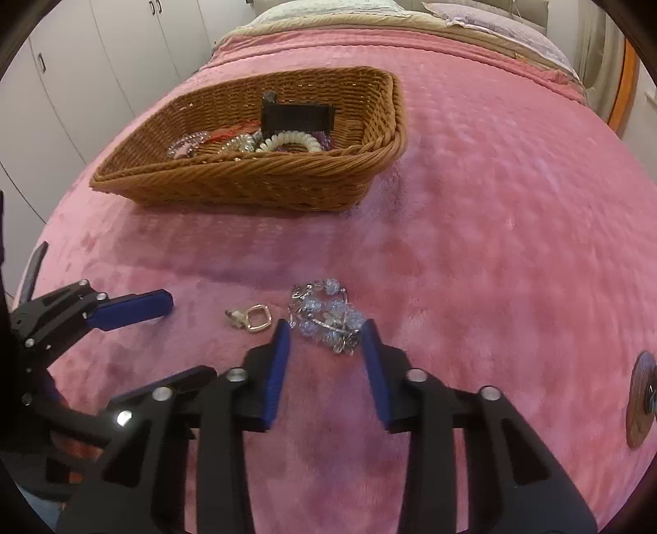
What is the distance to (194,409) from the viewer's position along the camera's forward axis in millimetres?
62

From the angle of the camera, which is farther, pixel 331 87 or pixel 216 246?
pixel 331 87

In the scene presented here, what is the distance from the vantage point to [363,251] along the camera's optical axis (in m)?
0.153

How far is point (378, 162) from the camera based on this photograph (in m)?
0.111

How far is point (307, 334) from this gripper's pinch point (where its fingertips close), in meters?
0.011

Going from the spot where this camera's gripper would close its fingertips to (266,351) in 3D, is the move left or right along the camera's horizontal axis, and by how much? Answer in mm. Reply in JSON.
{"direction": "left", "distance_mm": 25}

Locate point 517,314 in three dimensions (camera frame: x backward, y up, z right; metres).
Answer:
(-0.118, -0.028, 0.113)

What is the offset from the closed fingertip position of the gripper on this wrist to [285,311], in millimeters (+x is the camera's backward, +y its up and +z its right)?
(-7, 12, -24)

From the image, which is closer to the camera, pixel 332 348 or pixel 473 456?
pixel 473 456

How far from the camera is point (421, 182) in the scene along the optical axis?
0.180m

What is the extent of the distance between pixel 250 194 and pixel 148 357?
0.427 feet

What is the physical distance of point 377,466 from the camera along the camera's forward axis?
0.090 meters

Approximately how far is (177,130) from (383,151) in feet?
0.951

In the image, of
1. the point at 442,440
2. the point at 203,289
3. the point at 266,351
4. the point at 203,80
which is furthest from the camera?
the point at 203,80

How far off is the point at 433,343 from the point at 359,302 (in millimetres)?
46

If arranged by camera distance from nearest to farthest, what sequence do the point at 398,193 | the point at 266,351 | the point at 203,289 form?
the point at 266,351, the point at 203,289, the point at 398,193

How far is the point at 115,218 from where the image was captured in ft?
0.699

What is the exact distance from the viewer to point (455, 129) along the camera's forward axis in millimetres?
224

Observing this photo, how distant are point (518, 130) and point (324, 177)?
31.2 cm

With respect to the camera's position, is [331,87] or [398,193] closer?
[398,193]

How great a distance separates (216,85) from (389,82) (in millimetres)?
207

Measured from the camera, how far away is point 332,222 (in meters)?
0.167

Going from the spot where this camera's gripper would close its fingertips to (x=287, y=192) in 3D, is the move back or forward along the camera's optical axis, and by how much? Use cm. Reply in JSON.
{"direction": "forward", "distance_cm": 1.9}

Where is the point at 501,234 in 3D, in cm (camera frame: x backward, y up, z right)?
(-14.8, 2.3, 12.4)

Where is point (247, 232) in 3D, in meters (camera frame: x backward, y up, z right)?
(-0.171, 0.025, -0.056)

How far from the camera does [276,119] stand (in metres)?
0.170

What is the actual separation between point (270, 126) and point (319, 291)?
5.29 inches
